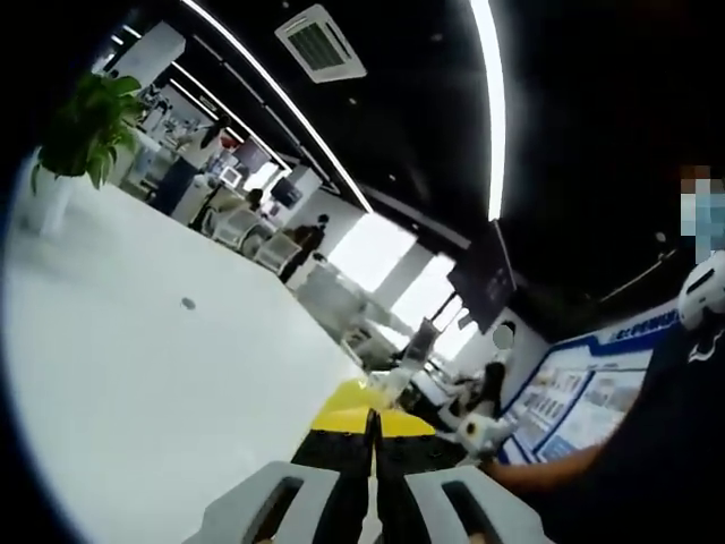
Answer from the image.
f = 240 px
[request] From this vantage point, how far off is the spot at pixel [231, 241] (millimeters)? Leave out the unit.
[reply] 2495
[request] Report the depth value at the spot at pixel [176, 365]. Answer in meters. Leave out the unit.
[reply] 0.276
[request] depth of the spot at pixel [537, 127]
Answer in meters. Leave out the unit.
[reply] 1.286
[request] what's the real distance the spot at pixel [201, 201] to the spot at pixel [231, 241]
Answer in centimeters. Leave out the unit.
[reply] 73.0
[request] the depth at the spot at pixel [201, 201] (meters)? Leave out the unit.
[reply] 2.249
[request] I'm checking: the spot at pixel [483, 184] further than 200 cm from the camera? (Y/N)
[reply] Y
